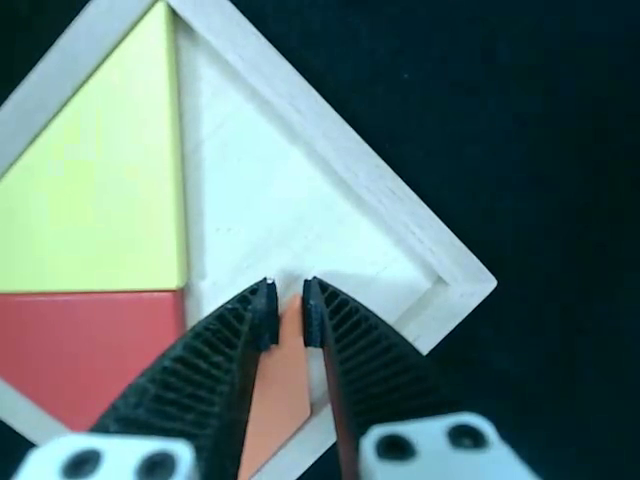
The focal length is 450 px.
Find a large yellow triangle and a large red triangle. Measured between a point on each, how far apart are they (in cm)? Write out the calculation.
Large yellow triangle: pixel (90, 191), depth ≈ 12.2 cm
Large red triangle: pixel (80, 351), depth ≈ 13.2 cm
Difference across the image ≈ 4.6 cm
Depth difference = 13.2 - 12.2 = 1.0 cm
Distance = √(difference across the image² + depth difference²) = √(4.6² + 1.0²) = 4.7 cm
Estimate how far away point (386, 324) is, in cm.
11.0
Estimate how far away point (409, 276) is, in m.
0.136
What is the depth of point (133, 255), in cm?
12.6
